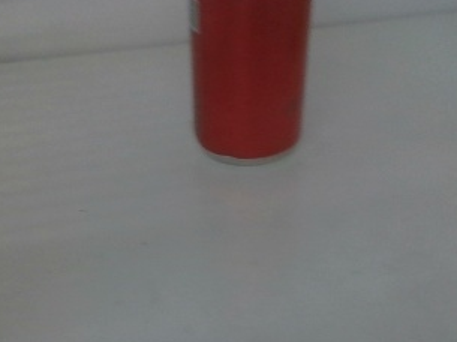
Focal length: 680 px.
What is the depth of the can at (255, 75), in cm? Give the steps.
True size ≈ 5.3 cm
Edges: (194, 75), (304, 75)
Size in pixels = 304 − 194 = 110 px
Distance = focal length × true size ÷ size in pixels = 680 × 5.3 ÷ 110 = 32.8 cm
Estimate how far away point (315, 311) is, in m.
0.270
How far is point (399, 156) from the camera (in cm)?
35.9
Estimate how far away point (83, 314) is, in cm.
27.5
